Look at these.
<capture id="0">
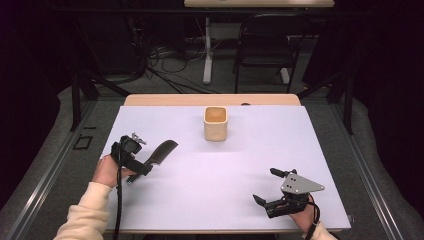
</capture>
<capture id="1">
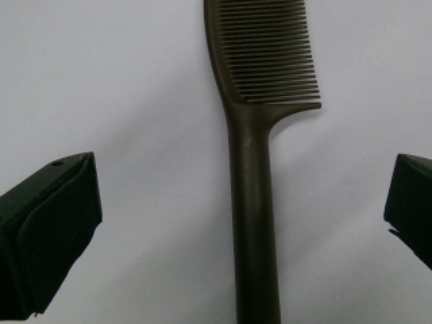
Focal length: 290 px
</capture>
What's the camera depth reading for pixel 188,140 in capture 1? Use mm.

About 147 mm

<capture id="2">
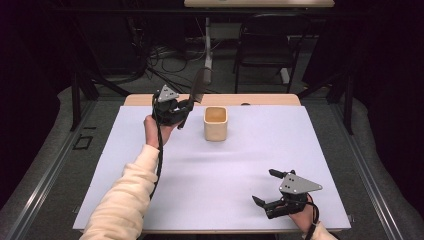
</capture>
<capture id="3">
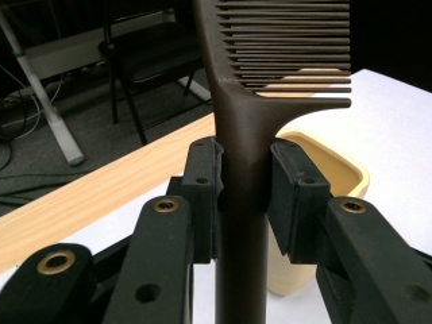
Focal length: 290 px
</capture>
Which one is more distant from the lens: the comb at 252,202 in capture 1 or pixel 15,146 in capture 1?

Pixel 15,146 in capture 1

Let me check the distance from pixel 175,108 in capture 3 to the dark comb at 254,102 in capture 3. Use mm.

About 1519 mm

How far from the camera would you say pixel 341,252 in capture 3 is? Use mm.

About 64 mm

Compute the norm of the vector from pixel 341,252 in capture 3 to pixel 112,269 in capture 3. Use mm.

About 52 mm

